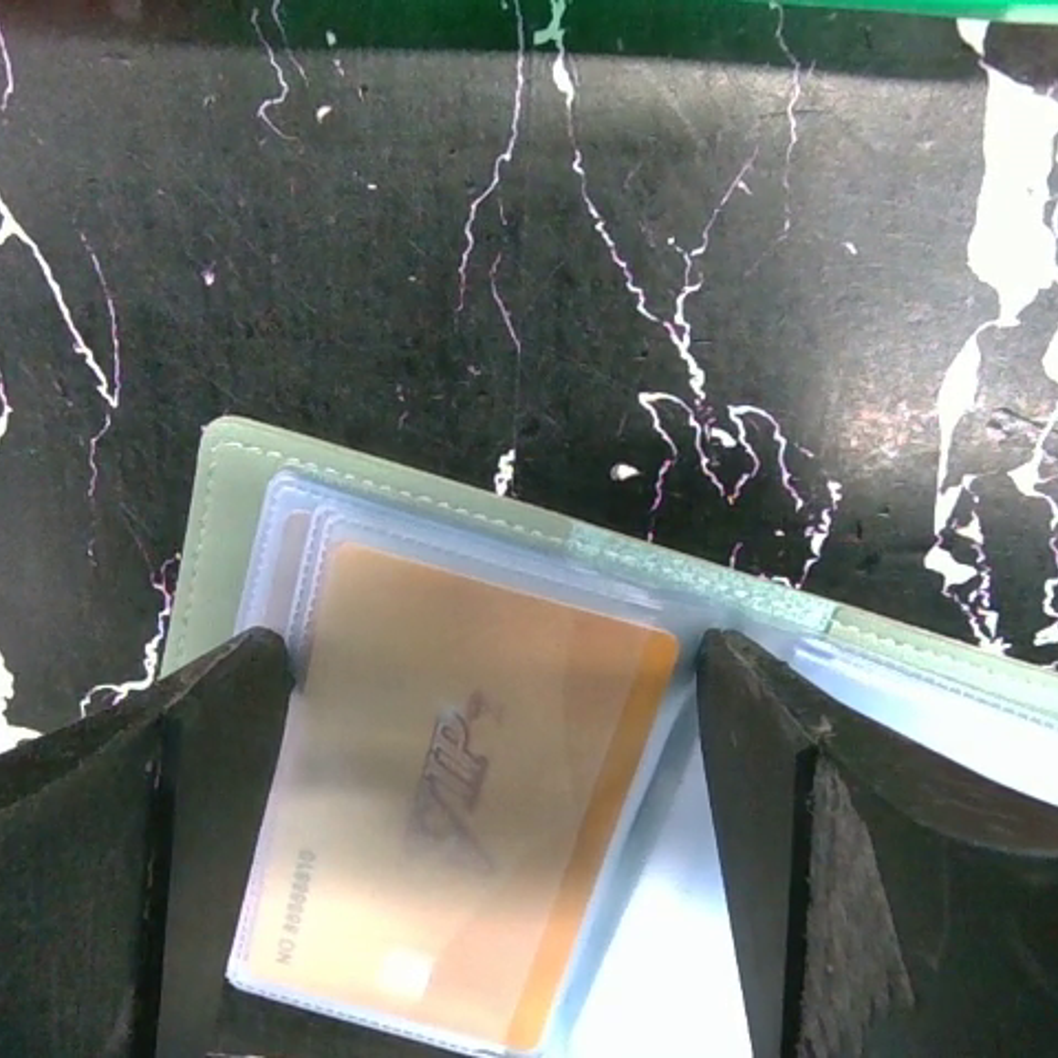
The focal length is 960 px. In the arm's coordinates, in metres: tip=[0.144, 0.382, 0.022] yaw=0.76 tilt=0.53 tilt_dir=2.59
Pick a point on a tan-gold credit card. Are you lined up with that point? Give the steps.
Tan-gold credit card: at (477, 699)
Spot straight below the gripper: (485, 651)
Error right in the image ~ -0.001 m
Error up in the image ~ -0.009 m
Image right, in the arm's axes = (cos(yaw), sin(yaw)) = (cos(0.76), sin(0.76)) = (0.725, 0.689)
Image up, in the arm's axes = (-sin(yaw), cos(yaw)) = (-0.689, 0.725)
Move = error right * image right + error up * image up = -0.001 * (0.725, 0.689) + (-0.009) * (-0.689, 0.725) = (0.005, -0.007) m
Goal = tip + move = (0.144, 0.382) + (0.005, -0.007) = (0.149, 0.375) m
Length of the move = sqrt(0.005**2 + (-0.007)**2) = 0.009 m
Lined up (within 0.02 m)? 0.009 < 0.02, so yes
